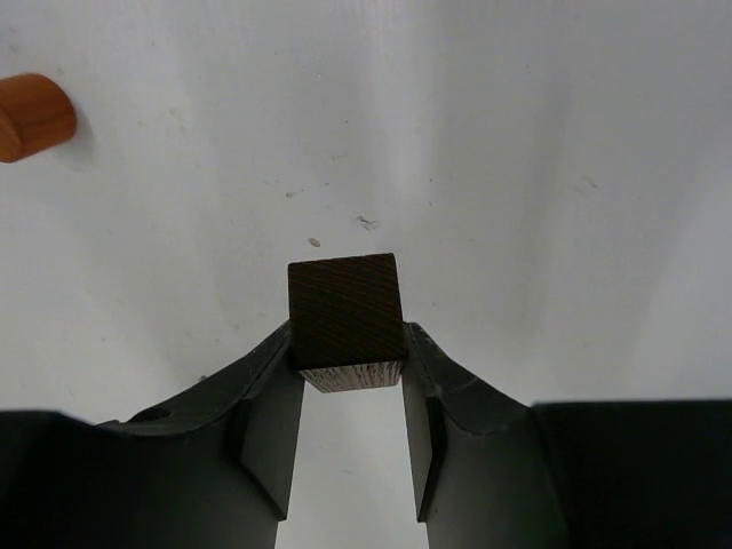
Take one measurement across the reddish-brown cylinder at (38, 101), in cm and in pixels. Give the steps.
True span: about 3.2 cm
Endpoints: (38, 74), (38, 151)
Apparent span = 151 - 74 = 77 px
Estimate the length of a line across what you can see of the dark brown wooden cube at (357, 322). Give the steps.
True span: about 2.9 cm
Endpoints: (291, 329), (401, 318)
Apparent span = sqrt((401 - 291)^2 + (329 - 318)^2) = 111 px
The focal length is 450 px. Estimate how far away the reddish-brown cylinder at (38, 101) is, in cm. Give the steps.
Distance = focal length * true span / apparent span = 450 * 3.2 / 77 = 18.7 cm
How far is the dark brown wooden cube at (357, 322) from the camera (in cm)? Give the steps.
Distance = focal length * true span / apparent span = 450 * 2.9 / 111 = 11.8 cm
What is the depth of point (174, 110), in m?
0.181
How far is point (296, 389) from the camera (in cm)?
12.9
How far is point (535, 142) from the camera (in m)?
0.158
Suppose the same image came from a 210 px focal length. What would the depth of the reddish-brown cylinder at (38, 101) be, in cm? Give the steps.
Distance = focal length * true span / apparent span = 210 * 3.2 / 77 = 8.7 cm
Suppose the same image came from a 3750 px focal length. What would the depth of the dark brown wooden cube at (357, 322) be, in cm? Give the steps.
Distance = focal length * true span / apparent span = 3750 * 2.9 / 111 = 98.0 cm
